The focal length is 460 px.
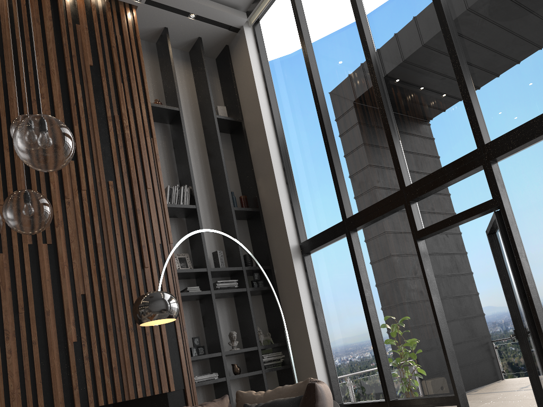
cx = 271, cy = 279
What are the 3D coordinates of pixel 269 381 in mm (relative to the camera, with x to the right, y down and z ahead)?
(-31, 1339, 6073)

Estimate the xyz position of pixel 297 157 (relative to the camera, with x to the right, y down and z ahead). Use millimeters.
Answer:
(345, -1602, 6096)

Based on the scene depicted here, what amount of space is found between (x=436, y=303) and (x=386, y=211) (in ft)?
3.57

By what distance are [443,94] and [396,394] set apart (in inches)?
120

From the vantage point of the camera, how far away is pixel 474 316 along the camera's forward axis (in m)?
8.81

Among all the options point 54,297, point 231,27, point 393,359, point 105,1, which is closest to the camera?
point 54,297

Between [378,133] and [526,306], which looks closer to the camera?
[526,306]

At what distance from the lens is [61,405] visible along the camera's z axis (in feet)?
13.7

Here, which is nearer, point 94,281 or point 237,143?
point 94,281

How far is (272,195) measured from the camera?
20.1ft

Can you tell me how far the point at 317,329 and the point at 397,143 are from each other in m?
2.38

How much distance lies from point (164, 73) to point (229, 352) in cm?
388

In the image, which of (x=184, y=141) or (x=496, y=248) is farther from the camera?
(x=184, y=141)

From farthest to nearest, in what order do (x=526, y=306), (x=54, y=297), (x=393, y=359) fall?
1. (x=393, y=359)
2. (x=54, y=297)
3. (x=526, y=306)

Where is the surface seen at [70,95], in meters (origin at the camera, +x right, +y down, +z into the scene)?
(-2.17, -1.98, 5.01)

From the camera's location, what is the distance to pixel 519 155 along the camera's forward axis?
381 cm

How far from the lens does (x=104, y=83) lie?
530 centimetres

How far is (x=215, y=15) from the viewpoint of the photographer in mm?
6226

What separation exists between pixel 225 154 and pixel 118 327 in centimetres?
317

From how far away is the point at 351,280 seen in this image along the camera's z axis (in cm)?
541

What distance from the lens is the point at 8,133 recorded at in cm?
458

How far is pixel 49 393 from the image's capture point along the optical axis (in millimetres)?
4169

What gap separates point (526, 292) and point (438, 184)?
1.25 m
